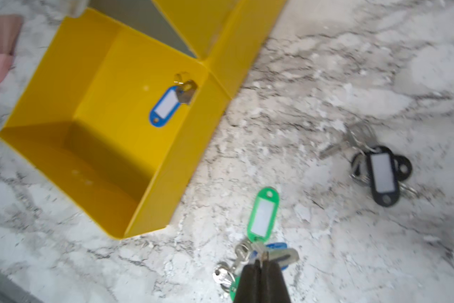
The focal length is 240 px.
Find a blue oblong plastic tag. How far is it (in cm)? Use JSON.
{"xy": [166, 105], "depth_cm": 25.8}
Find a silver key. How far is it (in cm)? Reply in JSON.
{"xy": [360, 138], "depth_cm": 21.8}
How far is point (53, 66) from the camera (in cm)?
24.6
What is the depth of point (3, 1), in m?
0.378
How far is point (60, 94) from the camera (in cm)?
26.2
